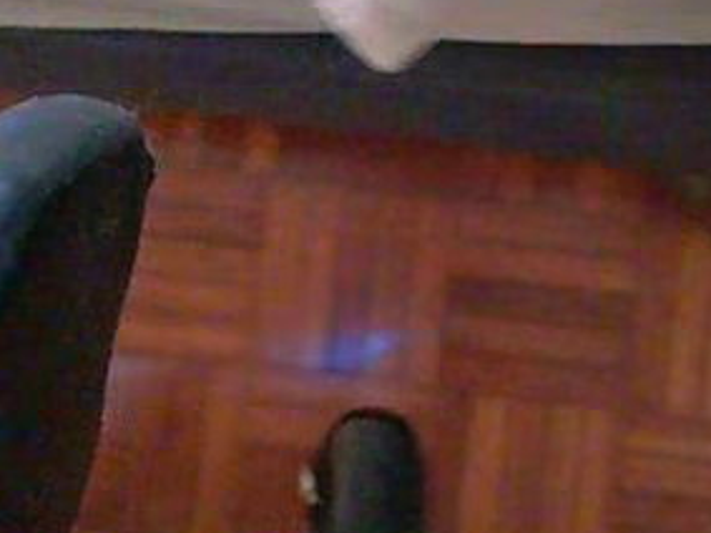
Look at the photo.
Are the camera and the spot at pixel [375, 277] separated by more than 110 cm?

no

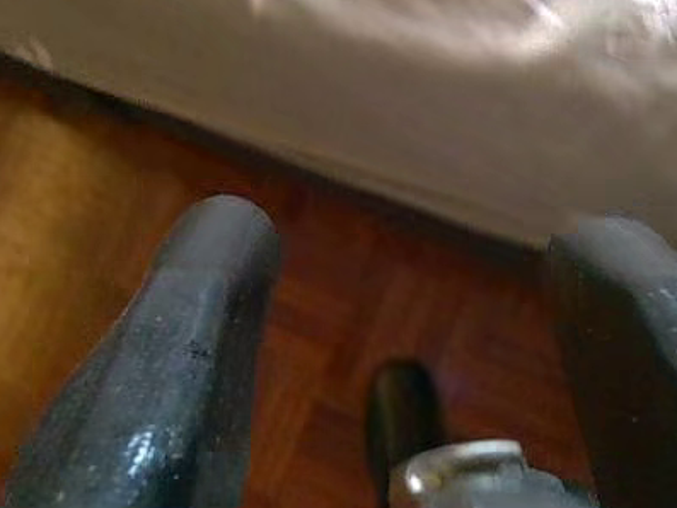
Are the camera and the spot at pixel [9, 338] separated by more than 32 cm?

yes

